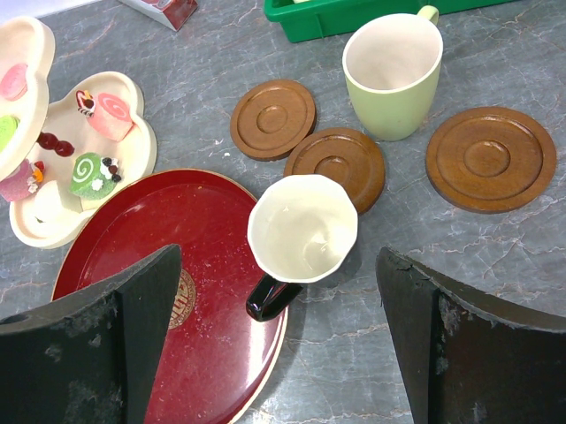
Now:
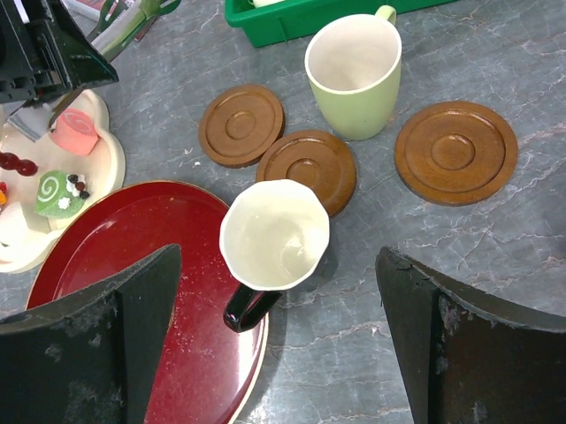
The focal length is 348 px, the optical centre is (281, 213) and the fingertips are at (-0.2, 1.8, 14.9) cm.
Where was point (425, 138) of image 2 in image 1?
[459, 142]
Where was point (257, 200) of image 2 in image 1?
[287, 193]
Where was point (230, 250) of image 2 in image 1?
[257, 240]
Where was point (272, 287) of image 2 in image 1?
[296, 280]
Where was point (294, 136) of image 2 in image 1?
[325, 133]
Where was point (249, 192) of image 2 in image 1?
[279, 184]
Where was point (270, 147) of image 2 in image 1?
[300, 142]
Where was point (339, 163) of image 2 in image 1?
[368, 163]
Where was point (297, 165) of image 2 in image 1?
[326, 162]
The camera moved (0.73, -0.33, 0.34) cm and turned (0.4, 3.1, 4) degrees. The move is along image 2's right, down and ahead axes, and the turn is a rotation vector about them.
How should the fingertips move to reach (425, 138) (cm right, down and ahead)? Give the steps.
Match in image 1: (459, 142)
Lens distortion: small
Without the rotation = (459, 142) rotated by (-0.4, -3.1, -4) degrees = (431, 135)
Shift in x = 431 − 425 = 6 px, too small to triangulate
Depth ≈ 35.0 cm
Right of the camera = (x − centre x) × depth ÷ focal length = (425 − 281) × 35.0 ÷ 348 = 14.5 cm
Down from the camera = (y − centre y) × depth ÷ focal length = (138 − 213) × 35.0 ÷ 348 = -7.5 cm
Offset = (right, down, depth) − fingertips = (14.5, -7.5, 35.0) − (-0.2, 1.8, 14.9) = (14.7, -9.3, 20.1) cm
Would closing now pinch that exact spot? no
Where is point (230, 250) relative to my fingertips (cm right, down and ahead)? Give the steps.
Match in image 1: (257, 240)
Lens distortion: small
Without the rotation = (257, 240) rotated by (-0.4, -3.1, -4) degrees = (240, 245)
Shift in x = 240 − 230 = 10 px
Pixels from centre = 240 − 281 = -41 px
Depth = (focal length × move right − pixels from centre × move ahead) ÷ shift = (348 × 0.73 − (-41) × 0.34) ÷ 10 = (254.04 − (-13.94)) ÷ 10 = 267.98 ÷ 10 = 26.8 cm
Right of the camera = (x − centre x) × depth ÷ focal length = (230 − 281) × 26.8 ÷ 348 = -3.9 cm
Down from the camera = (y − centre y) × depth ÷ focal length = (250 − 213) × 26.8 ÷ 348 = 2.8 cm
Offset = (right, down, depth) − fingertips = (-3.9, 2.8, 26.8) − (-0.2, 1.8, 14.9) = (-3.7, 1.0, 11.9) cm
Would closing now pinch that exact spot? no
